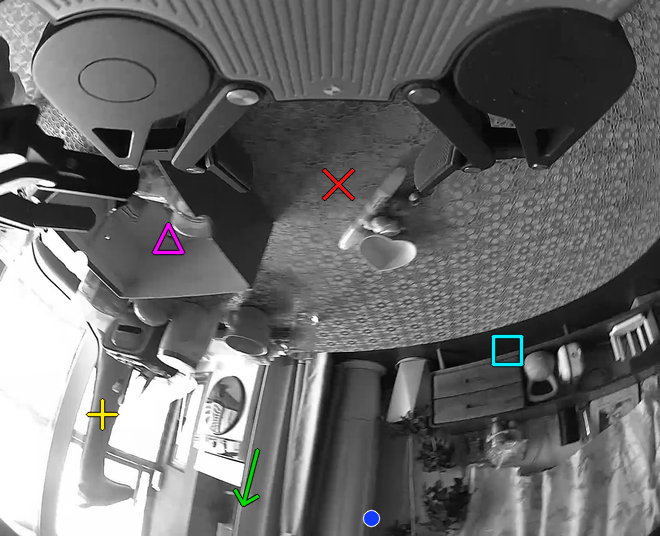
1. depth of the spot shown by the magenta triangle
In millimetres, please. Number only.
450
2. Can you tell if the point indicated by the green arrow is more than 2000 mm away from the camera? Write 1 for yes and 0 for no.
0
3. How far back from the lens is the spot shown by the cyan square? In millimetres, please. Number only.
1590
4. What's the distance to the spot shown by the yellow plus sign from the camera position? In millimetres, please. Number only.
770
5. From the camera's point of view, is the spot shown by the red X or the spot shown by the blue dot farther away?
spot shown by the blue dot
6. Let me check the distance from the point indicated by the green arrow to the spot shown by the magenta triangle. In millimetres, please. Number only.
1596
